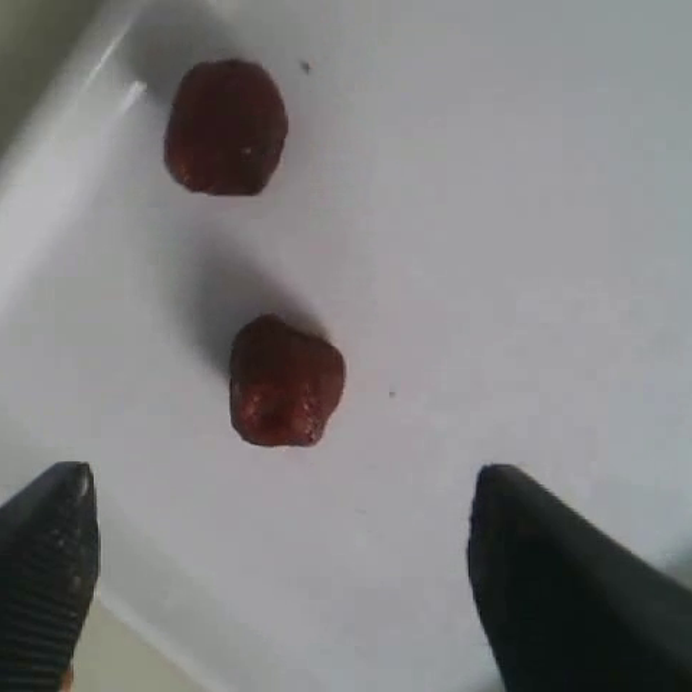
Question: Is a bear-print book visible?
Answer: no

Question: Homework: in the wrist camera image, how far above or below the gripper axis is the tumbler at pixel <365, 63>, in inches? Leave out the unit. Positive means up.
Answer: not in the image

